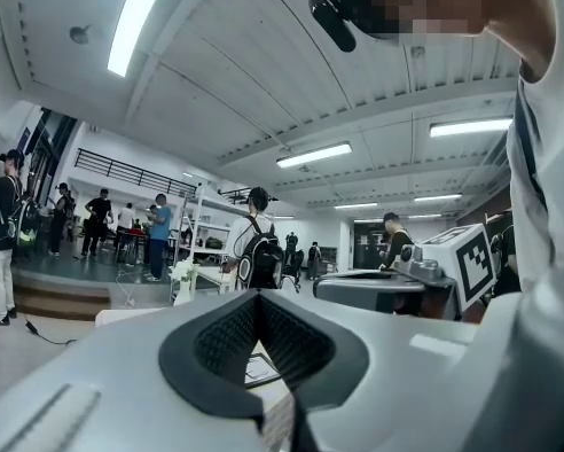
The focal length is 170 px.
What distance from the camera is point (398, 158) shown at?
297.0 centimetres

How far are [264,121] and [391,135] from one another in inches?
78.83

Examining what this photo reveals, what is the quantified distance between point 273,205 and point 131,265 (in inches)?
152.95

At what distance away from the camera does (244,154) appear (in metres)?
2.902

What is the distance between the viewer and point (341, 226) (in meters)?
4.869

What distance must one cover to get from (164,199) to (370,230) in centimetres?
544.9

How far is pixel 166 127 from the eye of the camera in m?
2.197

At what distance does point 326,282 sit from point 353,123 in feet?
7.718

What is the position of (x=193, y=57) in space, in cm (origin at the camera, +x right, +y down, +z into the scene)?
(-83.3, -165.3, 109.3)

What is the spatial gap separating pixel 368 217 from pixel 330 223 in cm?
115.2

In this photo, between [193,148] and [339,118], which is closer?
[339,118]

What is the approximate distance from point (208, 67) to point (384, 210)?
5.260m

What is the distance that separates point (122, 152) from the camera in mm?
3538

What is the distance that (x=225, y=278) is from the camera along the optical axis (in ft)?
6.420

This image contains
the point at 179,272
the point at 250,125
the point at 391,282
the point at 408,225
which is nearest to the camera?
the point at 391,282

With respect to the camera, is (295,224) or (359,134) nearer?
(359,134)

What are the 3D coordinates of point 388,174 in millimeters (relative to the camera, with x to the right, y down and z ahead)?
(2320, -1045, 3410)

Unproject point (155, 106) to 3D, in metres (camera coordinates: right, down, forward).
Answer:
(-1.733, -1.651, 1.666)

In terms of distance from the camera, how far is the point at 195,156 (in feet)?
9.492

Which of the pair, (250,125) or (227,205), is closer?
(250,125)

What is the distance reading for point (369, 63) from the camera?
1201 millimetres

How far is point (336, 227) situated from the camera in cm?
491.1

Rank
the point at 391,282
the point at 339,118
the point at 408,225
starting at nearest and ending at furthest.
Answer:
the point at 391,282
the point at 339,118
the point at 408,225
